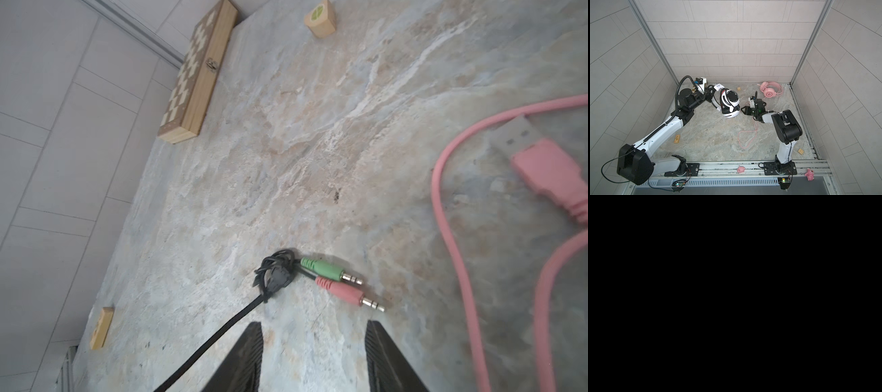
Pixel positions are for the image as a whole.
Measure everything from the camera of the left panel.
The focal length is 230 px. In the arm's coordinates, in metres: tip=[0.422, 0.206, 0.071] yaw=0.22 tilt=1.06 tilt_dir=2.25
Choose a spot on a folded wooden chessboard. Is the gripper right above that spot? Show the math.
Folded wooden chessboard: at (196, 75)
Going straight down, the gripper lands at: (366, 329)
Error right in the picture ≈ -0.246 m
Error up in the picture ≈ 0.350 m
Picture right, in the arm's axes = (cos(yaw), sin(yaw)) = (cos(0.22), sin(0.22)) = (0.976, 0.218)
Picture up, in the arm's axes = (-sin(yaw), cos(yaw)) = (-0.218, 0.976)
Move = error right × picture right + error up × picture up = -0.246 × (0.976, 0.218) + 0.350 × (-0.218, 0.976) = (-0.316, 0.288) m
Target = tip + move = (0.422, 0.206) + (-0.316, 0.288) = (0.106, 0.494) m
Distance to move = √((-0.316)² + 0.288²) = 0.428 m
Lined up (within 0.02 m)? 0.428 ≥ 0.02, so no
